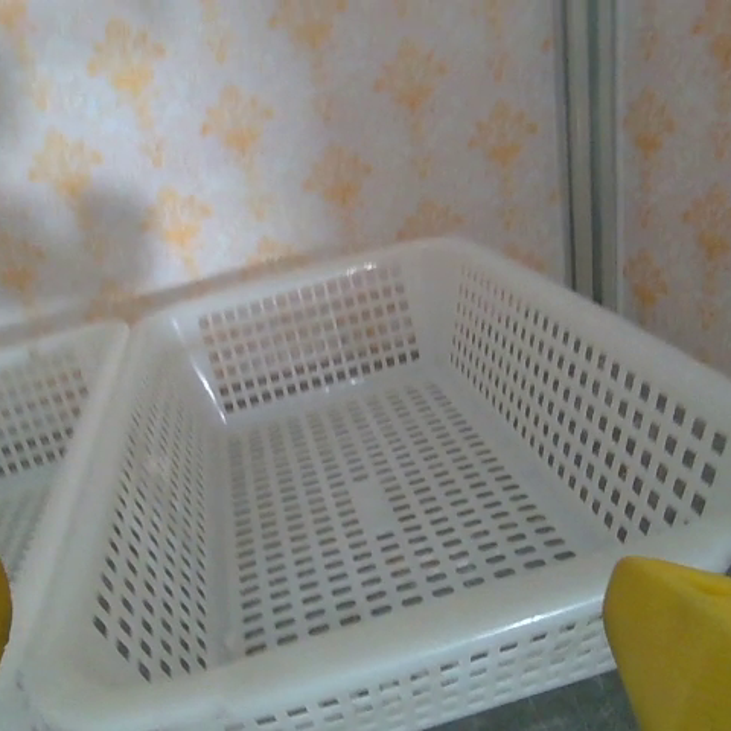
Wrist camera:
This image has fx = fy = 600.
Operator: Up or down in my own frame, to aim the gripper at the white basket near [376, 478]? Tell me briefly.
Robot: It's down in the gripper's frame.
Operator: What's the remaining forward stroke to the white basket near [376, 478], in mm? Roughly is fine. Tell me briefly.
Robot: 239 millimeters along the approach axis.
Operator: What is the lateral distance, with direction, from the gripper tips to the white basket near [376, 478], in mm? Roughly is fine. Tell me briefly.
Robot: Maybe 44 millimeters right.
